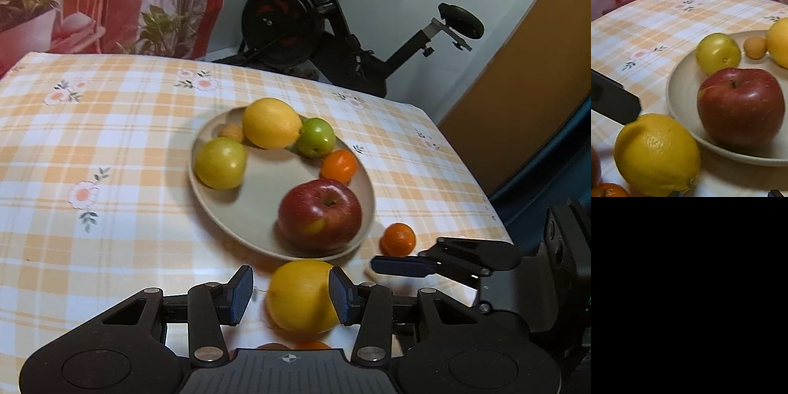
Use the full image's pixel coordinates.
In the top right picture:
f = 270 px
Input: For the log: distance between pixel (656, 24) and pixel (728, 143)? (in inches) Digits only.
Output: 12.4
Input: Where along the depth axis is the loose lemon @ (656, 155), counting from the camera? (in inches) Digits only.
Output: 6.3
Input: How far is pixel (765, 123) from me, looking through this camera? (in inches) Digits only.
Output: 6.4
